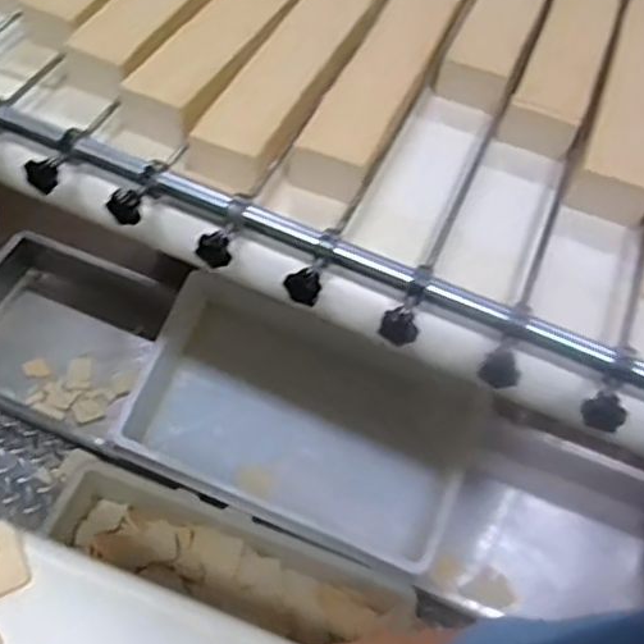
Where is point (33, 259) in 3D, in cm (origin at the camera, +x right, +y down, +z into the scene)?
(-70.9, -15.4, 180.7)

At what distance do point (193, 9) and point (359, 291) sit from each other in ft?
1.38

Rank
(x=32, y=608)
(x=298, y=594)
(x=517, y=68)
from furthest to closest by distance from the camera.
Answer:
(x=298, y=594), (x=517, y=68), (x=32, y=608)

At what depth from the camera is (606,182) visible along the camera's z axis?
31.33 inches

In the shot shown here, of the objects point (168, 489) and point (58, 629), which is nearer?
point (58, 629)

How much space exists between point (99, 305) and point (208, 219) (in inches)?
44.26

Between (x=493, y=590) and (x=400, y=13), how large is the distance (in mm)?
1130

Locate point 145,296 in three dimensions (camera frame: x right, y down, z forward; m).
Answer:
(-0.424, -0.061, 1.774)

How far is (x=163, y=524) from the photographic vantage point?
1380 mm

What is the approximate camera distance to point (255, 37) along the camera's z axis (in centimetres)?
87.4

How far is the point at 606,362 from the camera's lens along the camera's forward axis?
0.67 meters

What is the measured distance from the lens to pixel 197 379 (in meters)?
1.65

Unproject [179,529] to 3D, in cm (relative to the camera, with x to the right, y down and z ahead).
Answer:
(-26.8, 39.0, 138.4)

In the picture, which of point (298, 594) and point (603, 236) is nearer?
point (603, 236)

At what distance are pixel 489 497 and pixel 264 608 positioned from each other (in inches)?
24.71

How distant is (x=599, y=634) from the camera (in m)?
0.24

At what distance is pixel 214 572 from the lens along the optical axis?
4.462 feet

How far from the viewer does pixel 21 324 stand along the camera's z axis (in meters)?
1.74

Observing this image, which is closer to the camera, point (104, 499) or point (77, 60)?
point (77, 60)

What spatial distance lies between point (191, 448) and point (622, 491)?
2.999ft

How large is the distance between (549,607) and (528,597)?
0.152ft

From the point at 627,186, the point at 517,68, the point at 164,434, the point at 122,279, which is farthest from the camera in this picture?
the point at 122,279

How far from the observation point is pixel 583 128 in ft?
2.76
